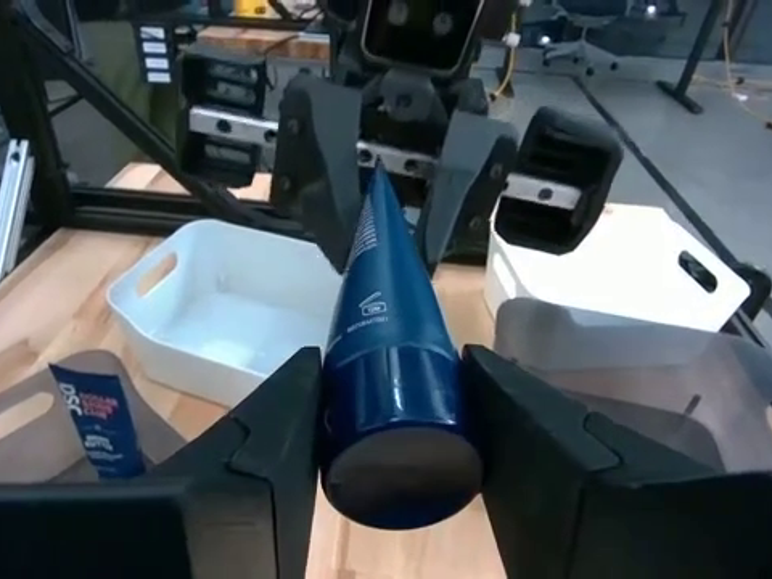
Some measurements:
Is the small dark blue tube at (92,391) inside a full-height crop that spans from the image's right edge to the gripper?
no
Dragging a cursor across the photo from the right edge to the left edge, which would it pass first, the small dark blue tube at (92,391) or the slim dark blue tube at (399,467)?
the slim dark blue tube
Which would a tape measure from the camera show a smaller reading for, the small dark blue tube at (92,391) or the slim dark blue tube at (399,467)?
the slim dark blue tube
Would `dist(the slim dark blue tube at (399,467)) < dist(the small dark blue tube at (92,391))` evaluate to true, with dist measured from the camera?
yes
